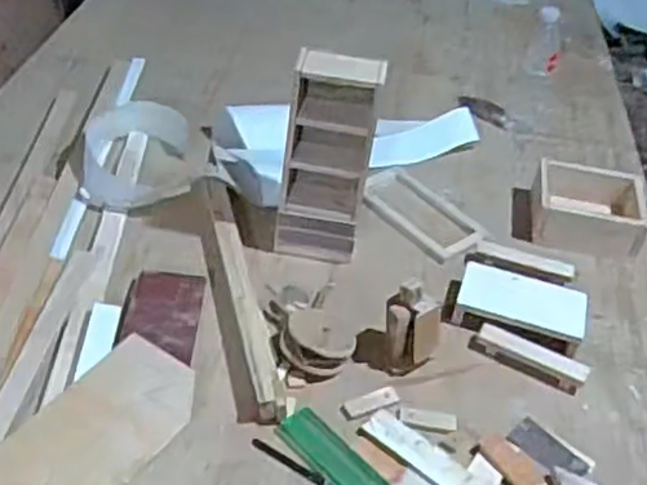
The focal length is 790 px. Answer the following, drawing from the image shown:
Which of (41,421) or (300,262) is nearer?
(41,421)

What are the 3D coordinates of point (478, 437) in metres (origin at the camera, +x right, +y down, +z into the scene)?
(0.179, 0.226, 0.914)

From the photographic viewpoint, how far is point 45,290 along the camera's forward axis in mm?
989

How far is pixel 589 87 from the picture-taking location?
158.2 centimetres

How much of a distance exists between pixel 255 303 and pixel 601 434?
45.3 cm

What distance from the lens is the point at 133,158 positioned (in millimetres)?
1241

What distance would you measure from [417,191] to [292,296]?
36.3 cm

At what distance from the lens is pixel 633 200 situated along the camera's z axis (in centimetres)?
127.6

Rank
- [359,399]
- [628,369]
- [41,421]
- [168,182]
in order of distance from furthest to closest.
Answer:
1. [168,182]
2. [628,369]
3. [359,399]
4. [41,421]

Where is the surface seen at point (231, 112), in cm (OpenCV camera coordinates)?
(-15.1, -21.4, 129.8)

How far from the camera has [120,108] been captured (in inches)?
52.07

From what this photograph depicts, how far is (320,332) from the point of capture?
3.148 feet

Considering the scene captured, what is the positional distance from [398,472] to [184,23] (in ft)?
3.90

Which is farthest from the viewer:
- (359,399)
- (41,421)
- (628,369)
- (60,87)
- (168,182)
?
(60,87)

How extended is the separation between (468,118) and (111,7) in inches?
31.25

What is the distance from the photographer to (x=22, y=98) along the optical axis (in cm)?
133.6

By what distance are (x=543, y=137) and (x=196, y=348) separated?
2.723 ft

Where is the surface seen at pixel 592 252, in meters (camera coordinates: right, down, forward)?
(0.405, 0.015, 1.194)

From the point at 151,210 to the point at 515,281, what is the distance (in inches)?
21.22

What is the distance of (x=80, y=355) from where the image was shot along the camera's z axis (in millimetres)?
924

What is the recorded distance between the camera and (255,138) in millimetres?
1292

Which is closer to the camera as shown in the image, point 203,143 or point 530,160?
point 203,143
